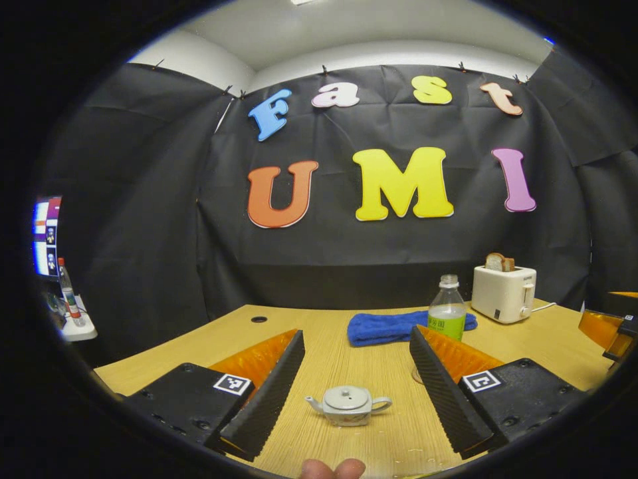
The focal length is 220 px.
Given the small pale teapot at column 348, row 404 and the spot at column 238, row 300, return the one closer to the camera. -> Should be the small pale teapot at column 348, row 404.
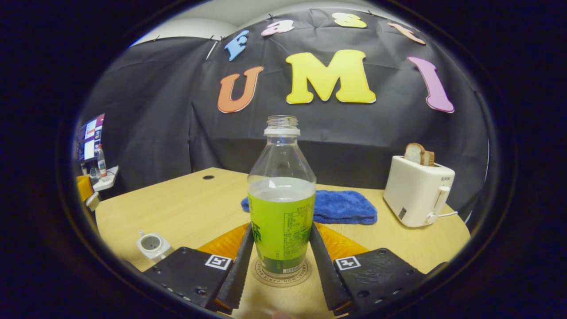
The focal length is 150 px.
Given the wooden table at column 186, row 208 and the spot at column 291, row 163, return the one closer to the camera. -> Should be the spot at column 291, row 163.
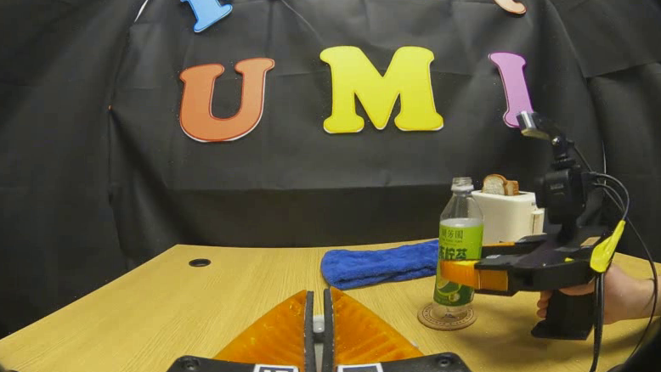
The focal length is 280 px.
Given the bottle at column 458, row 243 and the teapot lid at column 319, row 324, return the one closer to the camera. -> Should be the teapot lid.
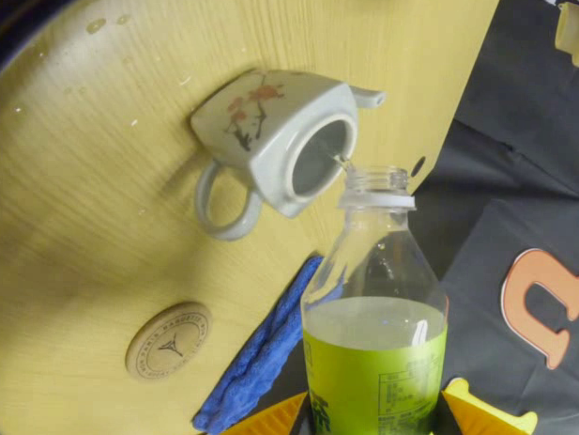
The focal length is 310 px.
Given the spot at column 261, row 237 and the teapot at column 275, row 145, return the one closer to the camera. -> Should be the teapot at column 275, row 145.
